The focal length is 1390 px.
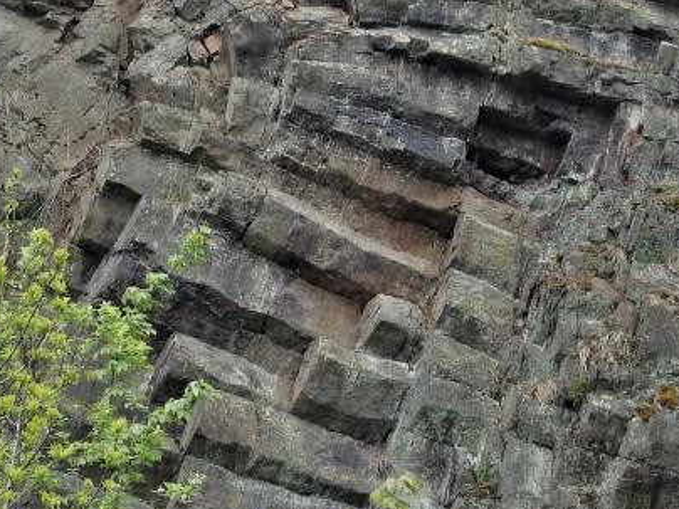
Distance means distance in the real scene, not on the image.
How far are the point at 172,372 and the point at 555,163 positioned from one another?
16.4 ft

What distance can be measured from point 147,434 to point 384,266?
169 inches

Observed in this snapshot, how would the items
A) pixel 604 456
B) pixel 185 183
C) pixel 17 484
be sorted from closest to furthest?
1. pixel 17 484
2. pixel 604 456
3. pixel 185 183

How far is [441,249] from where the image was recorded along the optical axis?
14642 millimetres

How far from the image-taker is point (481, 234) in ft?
47.1

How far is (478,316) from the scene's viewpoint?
44.8 ft

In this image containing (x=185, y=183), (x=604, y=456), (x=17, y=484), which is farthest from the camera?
(x=185, y=183)

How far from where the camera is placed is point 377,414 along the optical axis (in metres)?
13.2

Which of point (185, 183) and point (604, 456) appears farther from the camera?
point (185, 183)

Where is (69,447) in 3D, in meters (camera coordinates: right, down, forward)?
(-1.82, 1.30, 9.43)

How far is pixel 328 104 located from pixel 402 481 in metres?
6.01

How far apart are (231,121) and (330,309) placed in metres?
2.46

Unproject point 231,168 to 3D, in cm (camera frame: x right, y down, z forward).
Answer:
(-115, -91, 1467)

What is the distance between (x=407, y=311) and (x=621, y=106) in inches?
141

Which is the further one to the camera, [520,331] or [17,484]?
[520,331]

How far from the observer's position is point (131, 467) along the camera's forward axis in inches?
447

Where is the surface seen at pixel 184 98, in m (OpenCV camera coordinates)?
(-1.72, -1.73, 15.31)

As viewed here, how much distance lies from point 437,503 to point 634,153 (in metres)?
4.58

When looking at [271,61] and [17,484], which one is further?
[271,61]

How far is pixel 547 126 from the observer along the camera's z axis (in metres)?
15.3

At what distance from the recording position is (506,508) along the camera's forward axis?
12252 millimetres

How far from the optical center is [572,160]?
49.9ft

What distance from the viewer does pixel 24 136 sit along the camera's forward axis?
15629mm
